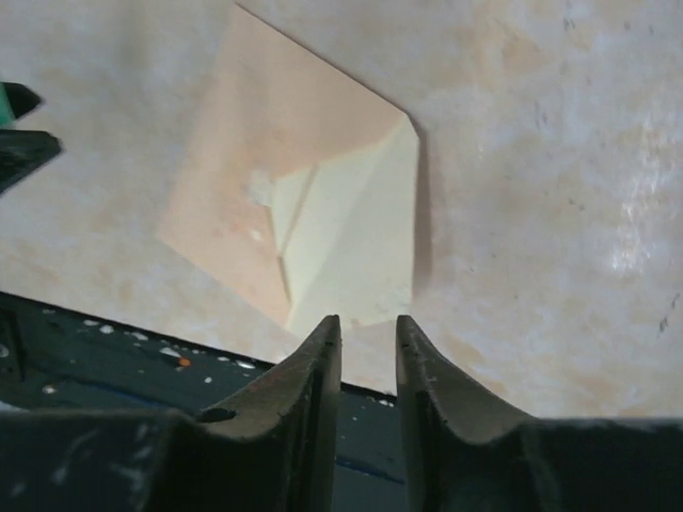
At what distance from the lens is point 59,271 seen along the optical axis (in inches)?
15.04

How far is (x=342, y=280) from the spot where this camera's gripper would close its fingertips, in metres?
0.137

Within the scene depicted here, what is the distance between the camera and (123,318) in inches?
14.63

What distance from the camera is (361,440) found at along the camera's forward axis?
1.043 feet

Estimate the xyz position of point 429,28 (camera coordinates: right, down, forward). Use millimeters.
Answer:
(43, -111, 222)

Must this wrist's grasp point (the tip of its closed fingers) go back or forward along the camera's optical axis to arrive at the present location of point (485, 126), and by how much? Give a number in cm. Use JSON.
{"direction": "forward", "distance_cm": 7.7}

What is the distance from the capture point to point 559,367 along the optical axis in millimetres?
251

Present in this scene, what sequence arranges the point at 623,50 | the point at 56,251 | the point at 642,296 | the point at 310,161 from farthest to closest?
the point at 56,251 → the point at 310,161 → the point at 642,296 → the point at 623,50

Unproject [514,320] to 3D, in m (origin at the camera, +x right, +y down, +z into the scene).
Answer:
(0.098, 0.036, 0.252)

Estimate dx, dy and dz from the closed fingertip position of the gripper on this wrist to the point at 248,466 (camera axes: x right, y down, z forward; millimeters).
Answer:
(-18, -1, -102)

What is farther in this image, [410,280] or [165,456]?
[410,280]

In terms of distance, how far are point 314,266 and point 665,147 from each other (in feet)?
0.645

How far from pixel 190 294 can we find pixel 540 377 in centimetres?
24.0

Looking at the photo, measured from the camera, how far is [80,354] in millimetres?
402

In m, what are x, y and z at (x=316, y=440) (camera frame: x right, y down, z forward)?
(-0.004, 0.031, 0.078)

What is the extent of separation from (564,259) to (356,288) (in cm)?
12.0

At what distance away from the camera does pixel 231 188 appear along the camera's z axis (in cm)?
29.4

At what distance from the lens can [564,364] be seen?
249mm

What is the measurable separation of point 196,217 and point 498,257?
0.194 metres

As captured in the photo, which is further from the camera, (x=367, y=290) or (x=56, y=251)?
(x=56, y=251)

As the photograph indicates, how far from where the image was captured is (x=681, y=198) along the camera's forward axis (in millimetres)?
202

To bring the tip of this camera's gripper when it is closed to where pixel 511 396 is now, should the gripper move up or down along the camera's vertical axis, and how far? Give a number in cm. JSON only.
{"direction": "down", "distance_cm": 6.3}

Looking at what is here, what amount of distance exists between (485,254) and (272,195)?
5.12 inches

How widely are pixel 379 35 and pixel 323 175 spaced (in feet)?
0.260

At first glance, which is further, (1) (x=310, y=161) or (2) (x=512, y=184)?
(1) (x=310, y=161)

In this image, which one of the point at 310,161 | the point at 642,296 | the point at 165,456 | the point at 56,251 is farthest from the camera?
the point at 56,251

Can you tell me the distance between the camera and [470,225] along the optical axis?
24.5 centimetres
